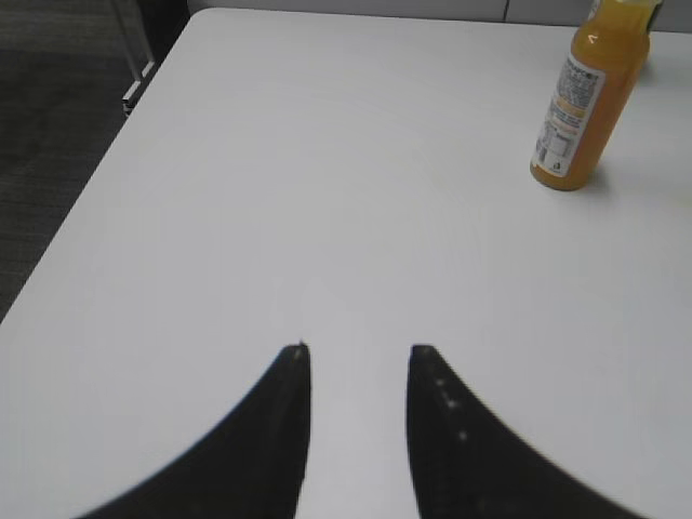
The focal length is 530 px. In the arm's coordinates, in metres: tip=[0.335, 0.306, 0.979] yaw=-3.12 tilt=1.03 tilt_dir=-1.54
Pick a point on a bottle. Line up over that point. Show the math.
Bottle: at (609, 51)
Spot straight below the gripper: below the image
Offset right in the image ≈ 0.175 m
Offset up in the image ≈ 0.292 m
Image right, in the arm's axes = (cos(yaw), sin(yaw)) = (cos(-3.12), sin(-3.12)) = (-1.000, -0.022)
Image up, in the arm's axes = (-sin(yaw), cos(yaw)) = (0.022, -1.000)
Move = offset right × image right + offset up × image up = 0.175 × (-1.000, -0.022) + 0.292 × (0.022, -1.000) = (-0.169, -0.296) m
Target = tip + move = (0.335, 0.306) + (-0.169, -0.296) = (0.166, 0.010) m
Distance to move = √((-0.169)² + (-0.296)²) = 0.341 m
Lined up before moving (within 0.02 m)? 0.341 ≥ 0.02, so no
